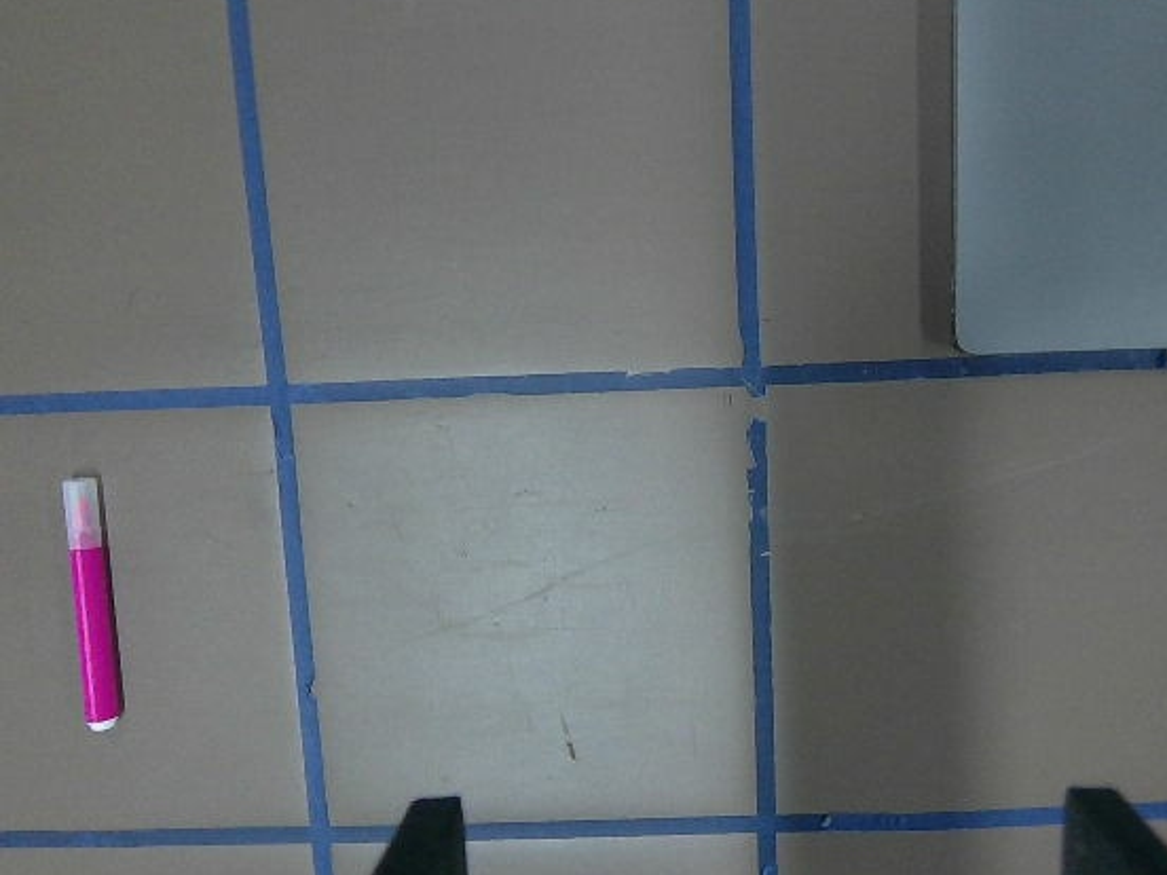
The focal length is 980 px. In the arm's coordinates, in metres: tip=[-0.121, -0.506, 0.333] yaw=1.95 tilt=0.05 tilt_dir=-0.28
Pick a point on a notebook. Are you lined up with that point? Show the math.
Notebook: pixel (1142, 140)
Where the gripper would land: (726, 482)
Offset right in the picture ≈ 0.194 m
Offset up in the picture ≈ 0.162 m
Picture right, in the arm's axes = (cos(yaw), sin(yaw)) = (cos(1.95), sin(1.95)) = (-0.370, 0.929)
Picture up, in the arm's axes = (-sin(yaw), cos(yaw)) = (-0.929, -0.370)
Move = offset right · picture right + offset up · picture up = 0.194 · (-0.370, 0.929) + 0.162 · (-0.929, -0.370) = (-0.222, 0.120) m
Goal = tip + move = (-0.121, -0.506) + (-0.222, 0.120) = (-0.343, -0.386) m
Length of the move = √((-0.222)² + 0.120²) = 0.252 m
Lined up (within 0.02 m)? 0.252 ≥ 0.02, so no
